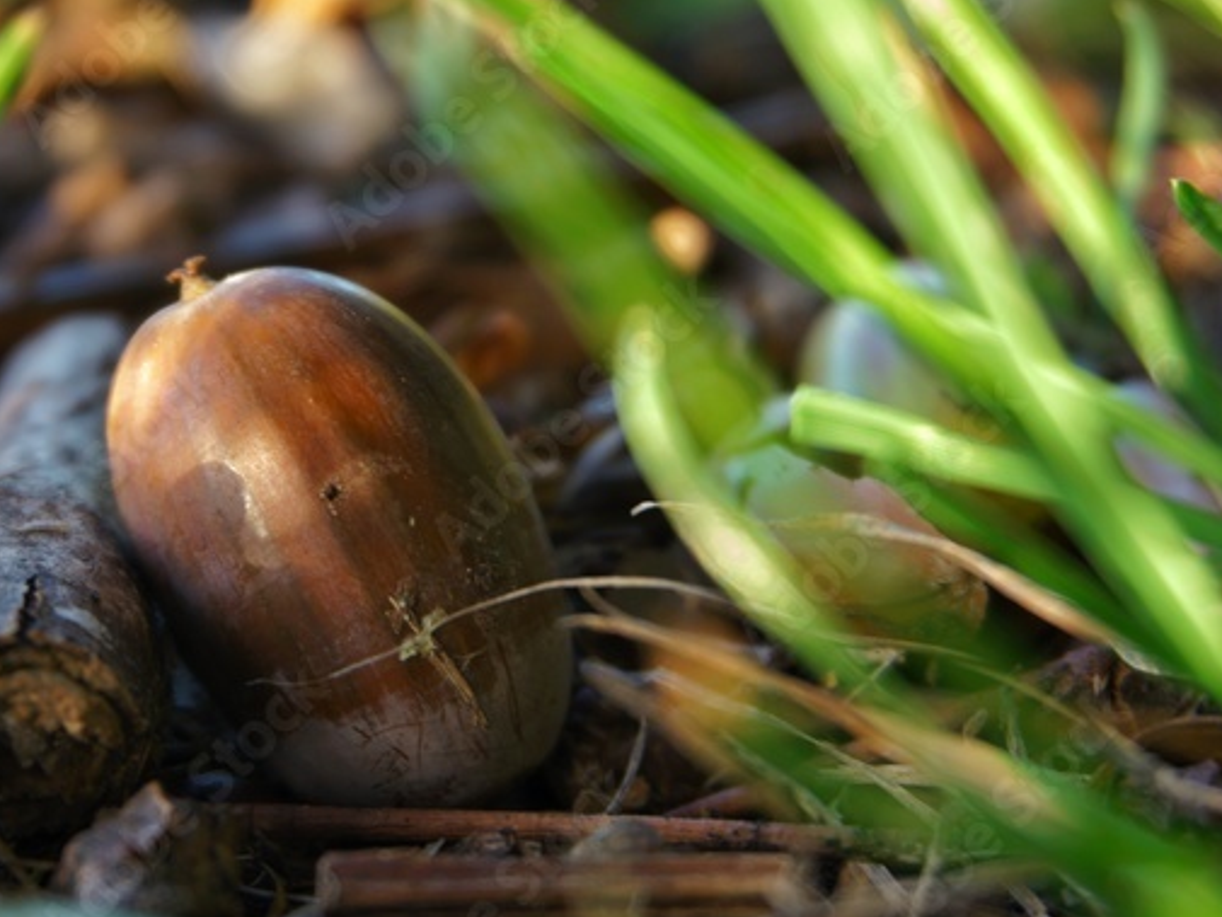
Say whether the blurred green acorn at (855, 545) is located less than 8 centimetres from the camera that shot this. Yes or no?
no

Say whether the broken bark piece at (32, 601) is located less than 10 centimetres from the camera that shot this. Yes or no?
no

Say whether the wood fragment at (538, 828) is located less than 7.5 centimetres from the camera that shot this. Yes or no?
no

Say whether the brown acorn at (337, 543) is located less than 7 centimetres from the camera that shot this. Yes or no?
no

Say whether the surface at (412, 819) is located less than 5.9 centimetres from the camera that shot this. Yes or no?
no

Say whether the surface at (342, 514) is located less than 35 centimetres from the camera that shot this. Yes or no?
yes

